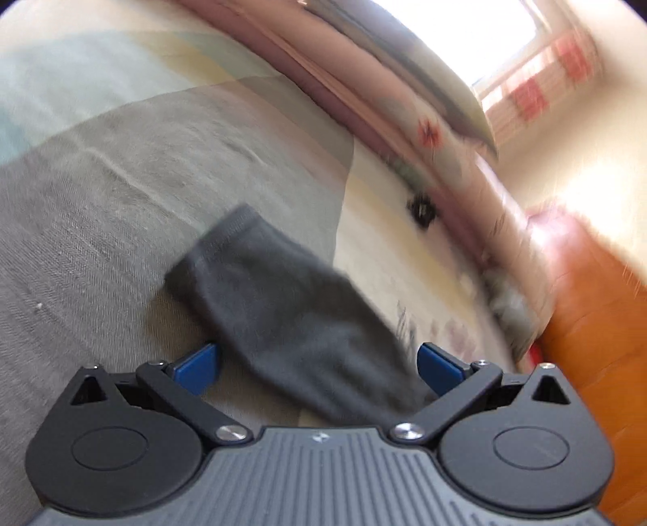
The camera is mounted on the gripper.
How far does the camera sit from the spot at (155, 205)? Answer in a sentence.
The spot at (155, 205) sits about 0.163 m away.

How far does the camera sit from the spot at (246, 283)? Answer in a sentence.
The spot at (246, 283) sits about 0.158 m away.

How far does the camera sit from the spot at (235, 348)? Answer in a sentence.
The spot at (235, 348) sits about 0.136 m away.

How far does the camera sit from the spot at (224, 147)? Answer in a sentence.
The spot at (224, 147) sits about 0.253 m away.

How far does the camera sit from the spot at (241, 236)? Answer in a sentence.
The spot at (241, 236) sits about 0.167 m away.

